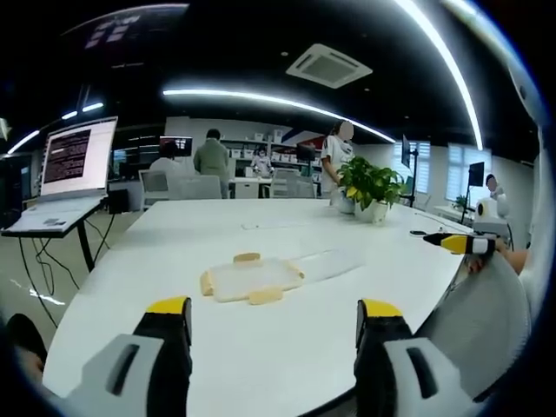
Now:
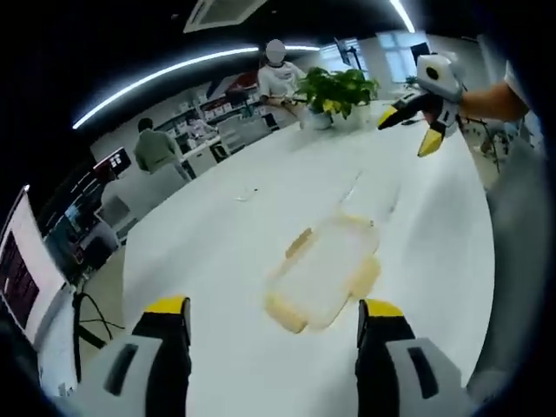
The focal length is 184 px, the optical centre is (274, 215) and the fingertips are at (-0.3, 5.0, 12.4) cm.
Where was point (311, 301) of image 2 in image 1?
[225, 288]
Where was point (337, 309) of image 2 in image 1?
[234, 299]
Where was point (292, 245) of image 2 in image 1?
[239, 255]
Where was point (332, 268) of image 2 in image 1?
[253, 281]
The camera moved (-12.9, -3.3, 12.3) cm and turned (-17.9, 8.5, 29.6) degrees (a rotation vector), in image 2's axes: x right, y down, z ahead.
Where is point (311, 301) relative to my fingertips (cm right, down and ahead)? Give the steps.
Match in image 1: (225, 288)
Lens distortion: small
With the camera's turn undone = (225, 288) rotated by (17.9, -8.5, -29.6) degrees = (228, 251)
Disparity in x = 228 - 311 = -83 px
Pixels from centre = 228 - 274 = -46 px
Depth = (focal length * move right - pixels from centre * move ahead) / disparity = (184 * (-12.9) - (-46) * 12.3) / (-83) = (-2373.6 - (-565.8)) / (-83) = -1807.8 / (-83) = 21.8 cm
Right of the camera ≈ 4.8 cm
Down from the camera ≈ 11.4 cm
From the fingertips = (right, down, depth) - fingertips = (4.8, 11.4, 21.8) - (-0.3, 5.0, 12.4) = (5.1, 6.4, 9.4) cm
Between the fingers? no
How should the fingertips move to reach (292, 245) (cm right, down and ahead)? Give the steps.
Match in image 1: (239, 255)
Lens distortion: small
With the camera's turn undone = (239, 255) rotated by (17.9, -8.5, -29.6) degrees = (223, 219)
Disparity in x = 223 - 292 = -69 px
Pixels from centre = 223 - 274 = -51 px
Depth = (focal length * move right - pixels from centre * move ahead) / disparity = (184 * (-12.9) - (-51) * 12.3) / (-69) = (-2373.6 - (-627.3)) / (-69) = -1746.3 / (-69) = 25.3 cm
Right of the camera = (x - centre x) * depth / focal length = (292 - 274) * 25.3 / 184 = 2.5 cm
Down from the camera = (y - centre y) * depth / focal length = (245 - 215) * 25.3 / 184 = 4.1 cm
From the fingertips = (right, down, depth) - fingertips = (2.5, 4.1, 25.3) - (-0.3, 5.0, 12.4) = (2.8, -0.9, 12.9) cm
Between the fingers? no
